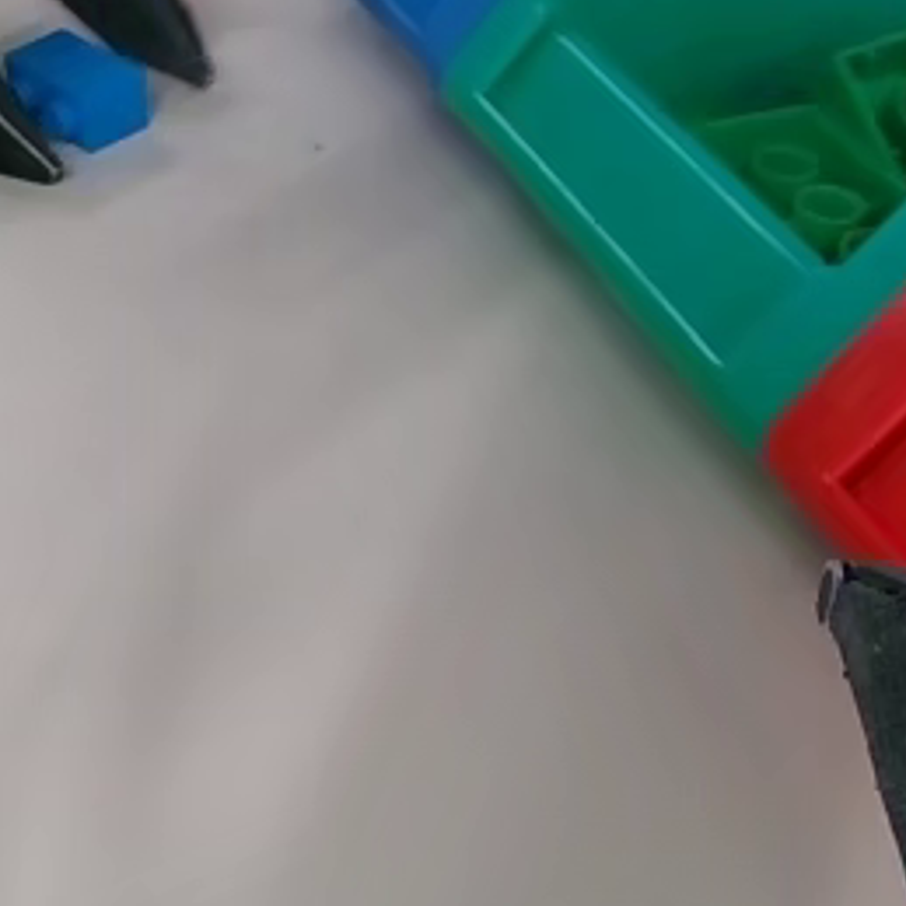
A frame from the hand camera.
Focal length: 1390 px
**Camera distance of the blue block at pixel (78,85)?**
326 millimetres.

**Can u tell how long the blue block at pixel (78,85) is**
36 millimetres.

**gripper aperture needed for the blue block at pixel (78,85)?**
25 millimetres.

